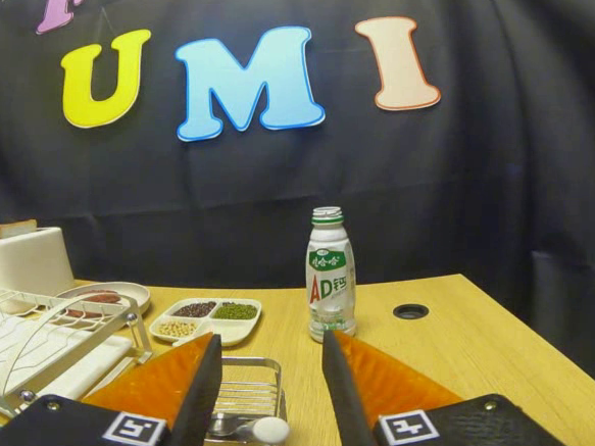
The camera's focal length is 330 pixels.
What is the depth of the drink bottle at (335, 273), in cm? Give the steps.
Real size ≈ 6.0 cm
Edge pixels: (305, 274), (355, 273)
Size in pixels = √((355 - 305)² + (274 - 273)²) = 50 px
Depth = focal length × real size / size in pixels = 330 × 6.0 / 50 = 39.6 cm
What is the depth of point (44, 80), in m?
0.798
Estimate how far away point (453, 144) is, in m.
0.694
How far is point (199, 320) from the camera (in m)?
0.460
